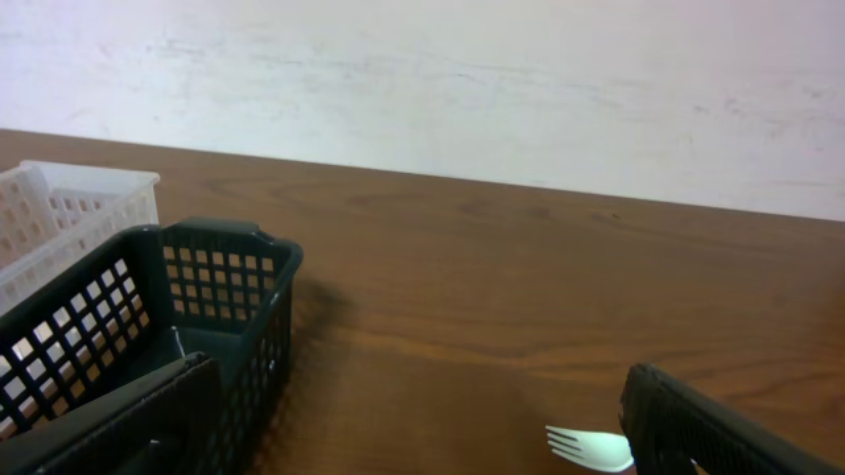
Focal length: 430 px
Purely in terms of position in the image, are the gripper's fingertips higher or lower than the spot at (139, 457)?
higher
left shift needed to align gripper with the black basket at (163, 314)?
yes
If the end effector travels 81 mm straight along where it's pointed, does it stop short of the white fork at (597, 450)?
yes
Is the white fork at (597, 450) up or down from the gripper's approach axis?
down
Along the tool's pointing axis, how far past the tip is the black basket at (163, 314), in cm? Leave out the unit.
19.4
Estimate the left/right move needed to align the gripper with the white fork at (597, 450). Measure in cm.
11.2 right
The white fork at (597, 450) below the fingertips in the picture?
yes
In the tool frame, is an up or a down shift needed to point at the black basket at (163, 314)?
down
